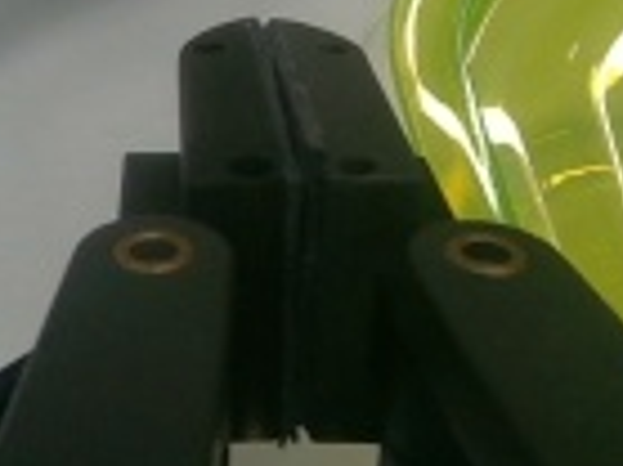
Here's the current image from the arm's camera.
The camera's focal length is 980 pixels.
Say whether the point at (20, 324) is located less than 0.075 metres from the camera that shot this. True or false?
false
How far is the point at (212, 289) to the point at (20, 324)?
about 8.0 centimetres
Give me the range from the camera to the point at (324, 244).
about 8.7 centimetres
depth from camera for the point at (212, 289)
about 7.5 centimetres
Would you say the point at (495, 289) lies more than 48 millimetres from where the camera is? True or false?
true
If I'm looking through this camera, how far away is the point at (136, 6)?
about 16.9 centimetres
